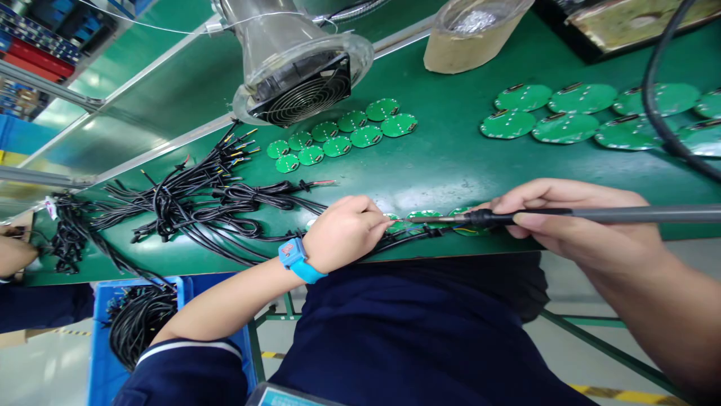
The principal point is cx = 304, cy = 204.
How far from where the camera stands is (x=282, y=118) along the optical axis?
244mm

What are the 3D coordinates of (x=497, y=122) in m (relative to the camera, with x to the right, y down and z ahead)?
(0.223, -0.125, 0.206)

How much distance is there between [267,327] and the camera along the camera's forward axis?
2.709 ft

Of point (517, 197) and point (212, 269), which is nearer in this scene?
point (517, 197)

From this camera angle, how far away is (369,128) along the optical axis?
0.862ft

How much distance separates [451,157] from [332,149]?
15.5 cm

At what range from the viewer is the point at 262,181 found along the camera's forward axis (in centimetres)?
32.7

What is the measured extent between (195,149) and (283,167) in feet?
0.870

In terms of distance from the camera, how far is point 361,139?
0.869ft

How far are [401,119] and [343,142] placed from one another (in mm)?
85

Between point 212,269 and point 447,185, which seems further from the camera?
point 212,269

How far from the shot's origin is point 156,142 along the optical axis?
632 mm

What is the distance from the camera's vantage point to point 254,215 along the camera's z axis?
1.063 ft

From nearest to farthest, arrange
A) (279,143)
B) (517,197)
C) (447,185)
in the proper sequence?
1. (517,197)
2. (447,185)
3. (279,143)

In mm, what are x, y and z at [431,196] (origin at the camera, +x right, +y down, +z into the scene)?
(158, -12, 222)

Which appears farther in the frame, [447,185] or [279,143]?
[279,143]

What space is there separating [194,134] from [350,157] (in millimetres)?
389

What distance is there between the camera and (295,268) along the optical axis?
0.578ft

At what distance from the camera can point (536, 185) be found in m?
0.142

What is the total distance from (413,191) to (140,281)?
606 mm

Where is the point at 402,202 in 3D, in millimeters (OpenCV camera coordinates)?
(127, -2, 233)

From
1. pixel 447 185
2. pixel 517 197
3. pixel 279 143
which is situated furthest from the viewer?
pixel 279 143

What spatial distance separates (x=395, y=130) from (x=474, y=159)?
10.6 cm
